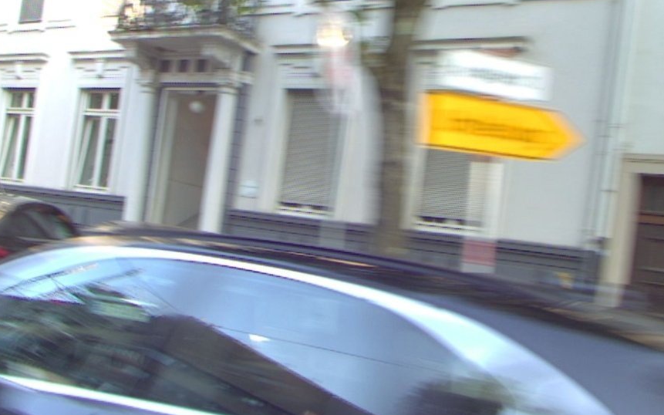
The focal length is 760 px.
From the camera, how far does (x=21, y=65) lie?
18078 mm

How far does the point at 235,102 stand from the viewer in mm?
14416

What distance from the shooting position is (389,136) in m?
6.78

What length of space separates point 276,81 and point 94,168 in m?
5.77

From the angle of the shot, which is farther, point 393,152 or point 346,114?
point 393,152

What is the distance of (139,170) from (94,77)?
2.87 meters

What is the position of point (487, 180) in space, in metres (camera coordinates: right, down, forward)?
(2.43, -0.40, 12.03)

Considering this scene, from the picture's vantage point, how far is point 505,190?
38.4 ft

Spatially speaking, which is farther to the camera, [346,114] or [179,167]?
[179,167]

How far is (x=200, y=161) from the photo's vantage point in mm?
16749

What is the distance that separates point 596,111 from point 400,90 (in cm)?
550

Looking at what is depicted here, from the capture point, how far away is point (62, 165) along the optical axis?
17029 mm

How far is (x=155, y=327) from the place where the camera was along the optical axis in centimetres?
389

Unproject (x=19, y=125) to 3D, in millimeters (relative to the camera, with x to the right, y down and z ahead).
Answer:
(-7714, -1924, 18867)

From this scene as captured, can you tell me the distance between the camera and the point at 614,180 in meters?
10.8

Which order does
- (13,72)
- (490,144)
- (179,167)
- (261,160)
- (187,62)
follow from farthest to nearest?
1. (13,72)
2. (179,167)
3. (187,62)
4. (261,160)
5. (490,144)

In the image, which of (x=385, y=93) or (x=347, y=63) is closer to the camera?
(x=347, y=63)

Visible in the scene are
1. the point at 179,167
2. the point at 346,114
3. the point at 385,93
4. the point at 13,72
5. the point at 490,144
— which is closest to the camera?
the point at 490,144

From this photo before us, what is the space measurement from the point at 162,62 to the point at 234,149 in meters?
2.59

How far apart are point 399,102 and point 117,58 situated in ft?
36.8

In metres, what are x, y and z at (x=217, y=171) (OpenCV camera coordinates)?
(-2.15, -0.64, 14.23)

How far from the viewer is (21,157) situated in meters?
18.5

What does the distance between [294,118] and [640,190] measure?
613 centimetres
